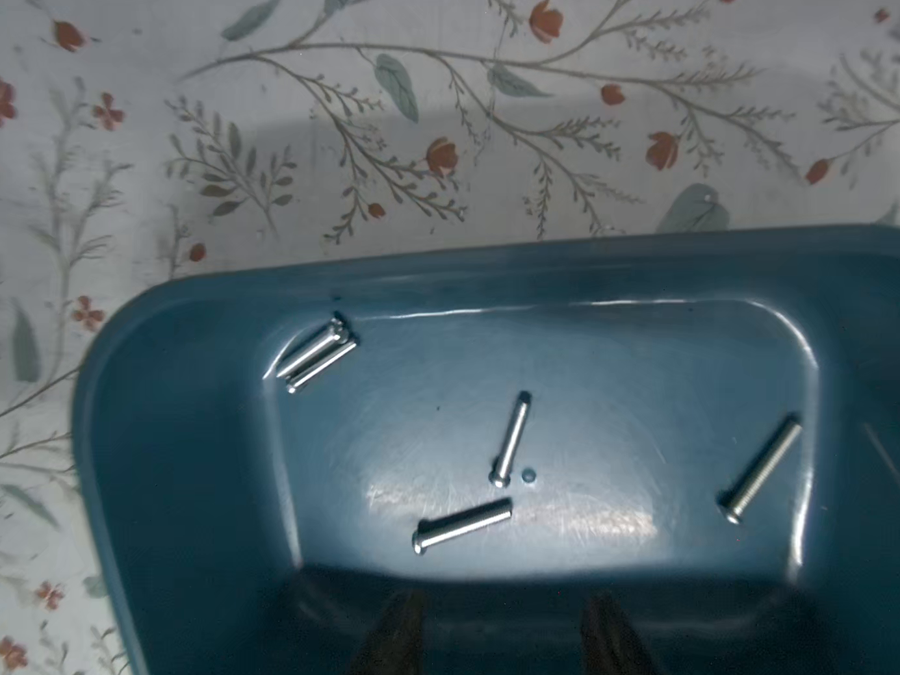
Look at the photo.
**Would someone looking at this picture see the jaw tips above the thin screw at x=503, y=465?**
Nope.

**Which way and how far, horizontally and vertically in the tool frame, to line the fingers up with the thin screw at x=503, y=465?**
3 mm left, then 24 mm down.

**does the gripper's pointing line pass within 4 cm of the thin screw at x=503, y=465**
Yep

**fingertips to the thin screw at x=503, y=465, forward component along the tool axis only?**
78 mm.

